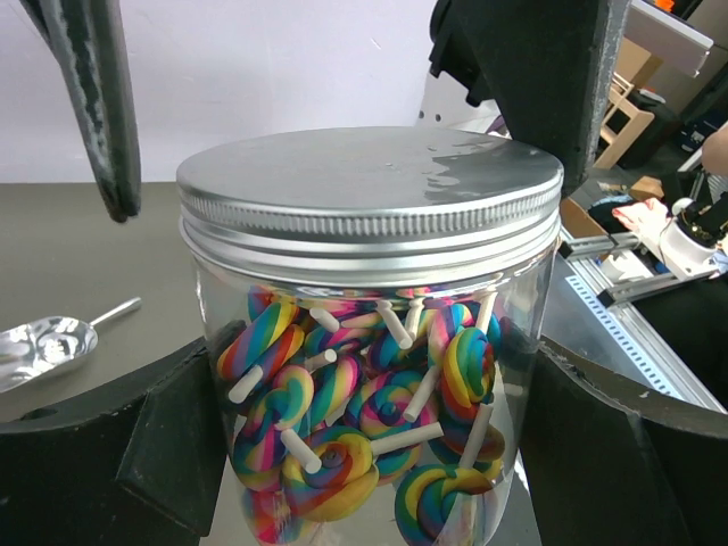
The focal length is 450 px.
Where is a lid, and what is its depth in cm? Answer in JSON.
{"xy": [372, 207], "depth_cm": 6.4}
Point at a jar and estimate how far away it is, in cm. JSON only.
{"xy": [375, 261], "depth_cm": 6.7}
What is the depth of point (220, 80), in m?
0.611
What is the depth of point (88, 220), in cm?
56.3
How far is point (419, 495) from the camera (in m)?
0.092
